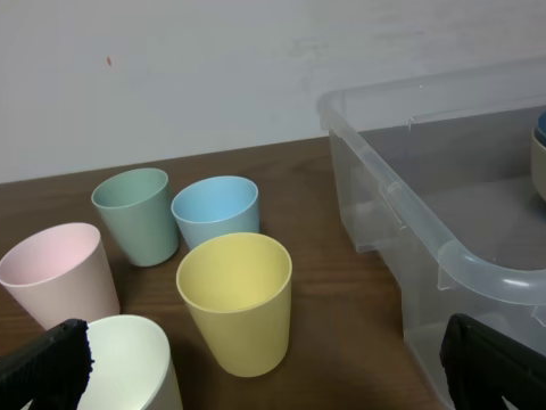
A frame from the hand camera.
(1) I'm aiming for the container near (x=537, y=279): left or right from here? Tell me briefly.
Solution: The container near (x=537, y=279) is positioned to the gripper's right.
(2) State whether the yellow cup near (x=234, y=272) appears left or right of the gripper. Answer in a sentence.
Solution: To line up with the yellow cup near (x=234, y=272), the gripper must shift left.
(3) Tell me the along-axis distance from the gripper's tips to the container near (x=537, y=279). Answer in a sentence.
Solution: In the gripper's forward direction, the gap from the tips to the container near (x=537, y=279) measures 0.045 meters.
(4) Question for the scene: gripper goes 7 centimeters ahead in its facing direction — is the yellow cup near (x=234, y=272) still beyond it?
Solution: Yes
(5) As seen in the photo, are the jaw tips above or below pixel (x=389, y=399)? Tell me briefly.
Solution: The jaw tips appear above pixel (x=389, y=399) in the photo.
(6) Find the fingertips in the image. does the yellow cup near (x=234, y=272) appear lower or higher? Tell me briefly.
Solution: In the image, the yellow cup near (x=234, y=272) appears higher than the fingertips.
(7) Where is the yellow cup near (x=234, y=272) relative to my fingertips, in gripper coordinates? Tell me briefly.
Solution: It's 0.018 meters left, 0.099 meters down and 0.162 meters forward.
